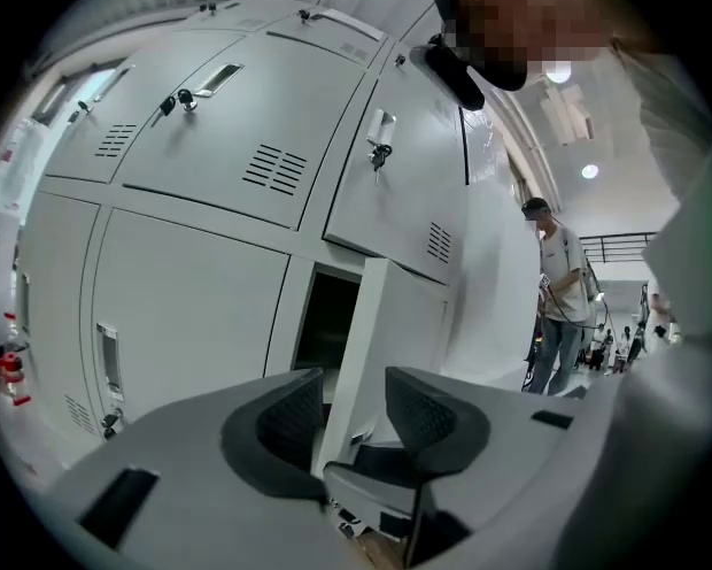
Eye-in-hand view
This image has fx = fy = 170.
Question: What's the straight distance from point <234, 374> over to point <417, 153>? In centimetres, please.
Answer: 44.6

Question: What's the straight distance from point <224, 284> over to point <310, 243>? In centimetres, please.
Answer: 11.0

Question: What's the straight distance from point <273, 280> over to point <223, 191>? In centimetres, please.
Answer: 12.3

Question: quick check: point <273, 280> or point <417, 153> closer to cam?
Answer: point <273, 280>

